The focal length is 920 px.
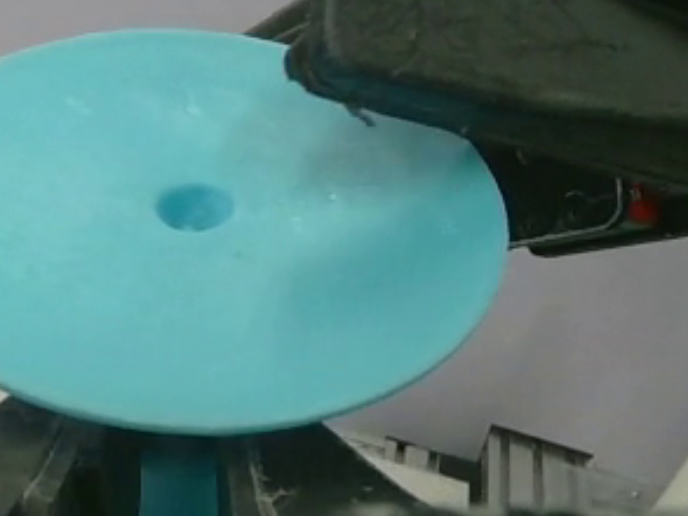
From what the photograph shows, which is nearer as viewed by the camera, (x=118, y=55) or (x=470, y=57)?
(x=470, y=57)

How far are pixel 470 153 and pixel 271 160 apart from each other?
26mm

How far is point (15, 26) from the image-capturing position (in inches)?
29.24

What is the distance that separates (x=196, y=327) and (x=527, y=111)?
0.160ft

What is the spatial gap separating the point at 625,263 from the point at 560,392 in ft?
0.464

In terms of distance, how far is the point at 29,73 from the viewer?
0.406 feet

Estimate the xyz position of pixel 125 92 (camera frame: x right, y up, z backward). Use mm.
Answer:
(-30, 23, -125)

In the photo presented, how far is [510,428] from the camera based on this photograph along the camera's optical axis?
88.0cm

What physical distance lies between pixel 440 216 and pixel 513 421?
2.585ft

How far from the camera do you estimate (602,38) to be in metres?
0.124

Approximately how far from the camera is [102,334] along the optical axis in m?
0.092

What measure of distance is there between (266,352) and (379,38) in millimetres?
38

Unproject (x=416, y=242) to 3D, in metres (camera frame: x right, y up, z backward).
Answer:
(0.008, 0.002, -0.111)

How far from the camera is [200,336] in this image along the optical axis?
0.310 ft

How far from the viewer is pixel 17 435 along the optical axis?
3.54 inches

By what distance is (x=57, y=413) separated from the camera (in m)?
0.093

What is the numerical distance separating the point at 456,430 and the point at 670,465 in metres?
0.188

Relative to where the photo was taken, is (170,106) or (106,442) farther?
(170,106)

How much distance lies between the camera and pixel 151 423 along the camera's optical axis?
8.5 centimetres

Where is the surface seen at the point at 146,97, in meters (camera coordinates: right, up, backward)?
(-0.028, 0.022, -0.125)

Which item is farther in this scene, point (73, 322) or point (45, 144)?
point (45, 144)
